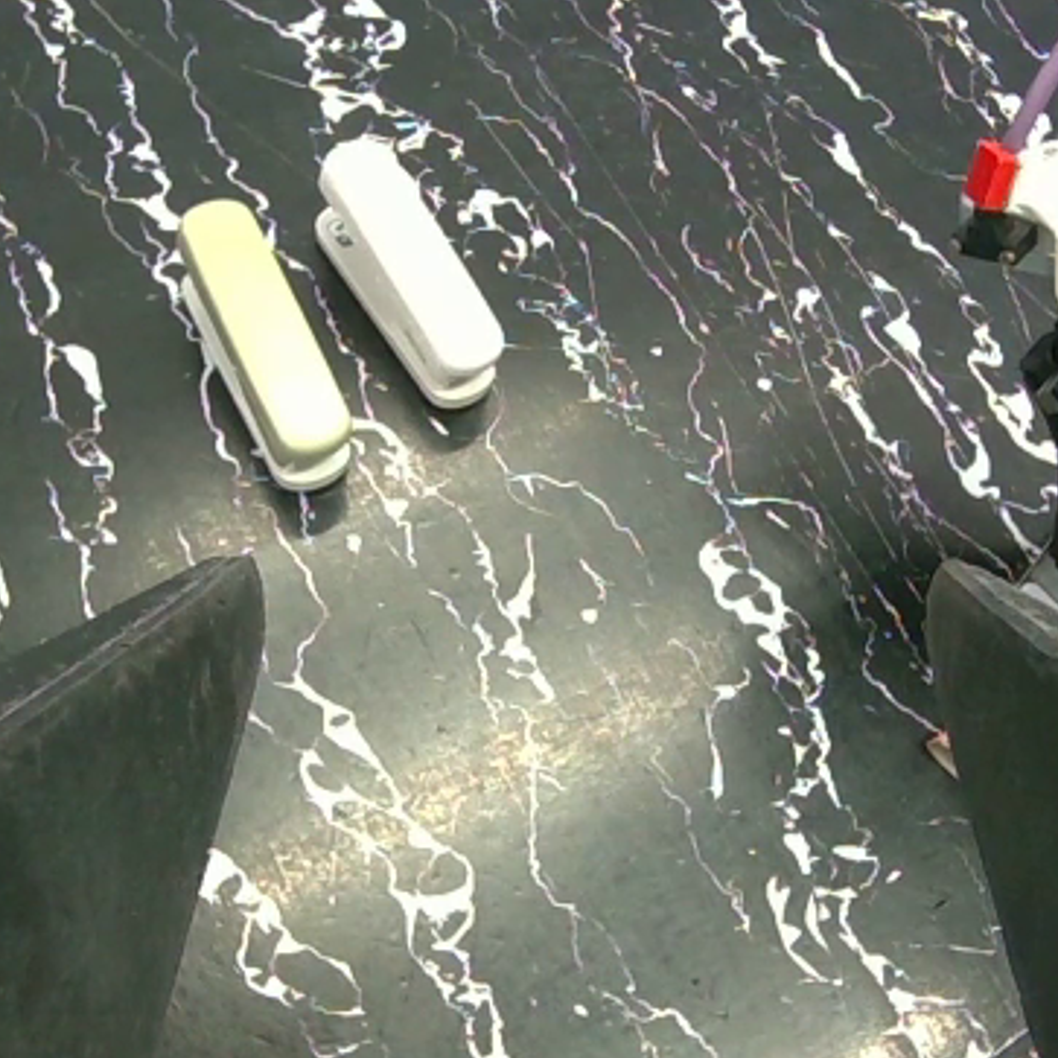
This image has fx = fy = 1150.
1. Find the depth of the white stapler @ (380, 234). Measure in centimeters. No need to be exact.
43 cm
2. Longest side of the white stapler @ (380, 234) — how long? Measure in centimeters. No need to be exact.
11 cm
